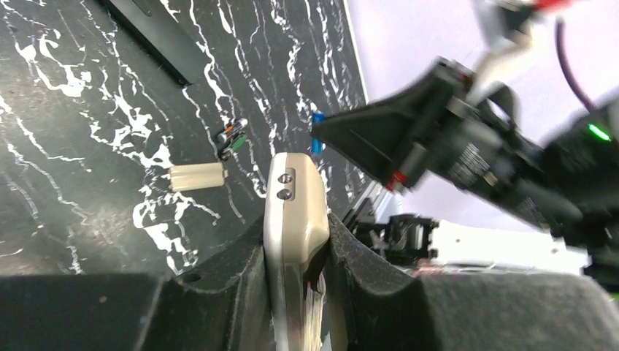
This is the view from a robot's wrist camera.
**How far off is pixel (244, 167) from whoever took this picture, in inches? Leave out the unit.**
14.4

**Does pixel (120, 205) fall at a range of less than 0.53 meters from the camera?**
yes

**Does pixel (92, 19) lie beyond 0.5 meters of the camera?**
no

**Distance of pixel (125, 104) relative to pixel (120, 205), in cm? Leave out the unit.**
8.2

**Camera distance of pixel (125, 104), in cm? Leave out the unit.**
25.5

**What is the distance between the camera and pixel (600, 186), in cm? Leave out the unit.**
18.0

